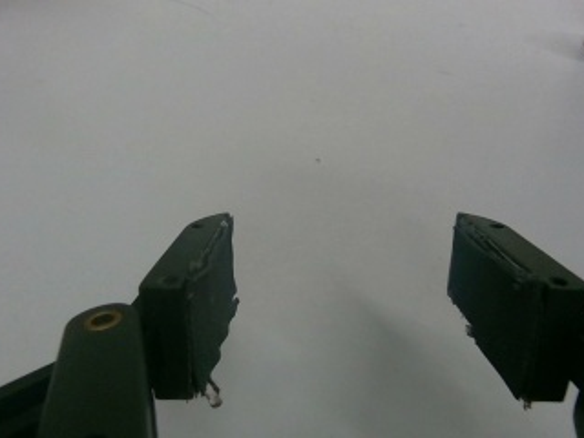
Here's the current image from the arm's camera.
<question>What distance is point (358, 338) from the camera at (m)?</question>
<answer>approximately 0.125 m</answer>
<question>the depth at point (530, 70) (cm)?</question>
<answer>approximately 21.1 cm</answer>
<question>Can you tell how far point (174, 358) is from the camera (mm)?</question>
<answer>approximately 68 mm</answer>
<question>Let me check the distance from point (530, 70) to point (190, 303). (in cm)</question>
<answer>approximately 22.7 cm</answer>
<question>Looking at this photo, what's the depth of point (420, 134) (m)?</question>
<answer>approximately 0.180 m</answer>
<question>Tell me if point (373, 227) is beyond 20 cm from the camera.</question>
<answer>no</answer>
